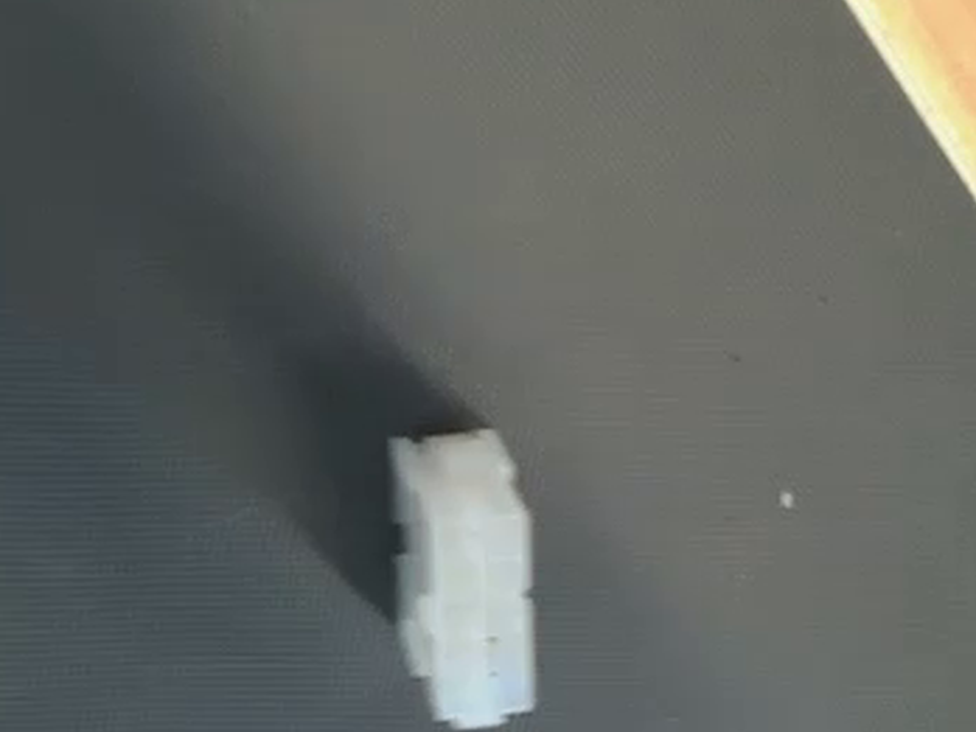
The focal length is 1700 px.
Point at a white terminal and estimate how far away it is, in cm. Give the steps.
Location: (466, 562)
Edges: (458, 437), (470, 728)
Apparent size = √((470 − 458)² + (728 − 437)²) = 291 px
True size ≈ 3.4 cm
Depth = focal length × true size ÷ apparent size = 1700 × 3.4 ÷ 291 = 19.9 cm
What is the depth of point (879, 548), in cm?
20.3
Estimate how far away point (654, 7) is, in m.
0.182
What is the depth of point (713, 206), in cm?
18.9
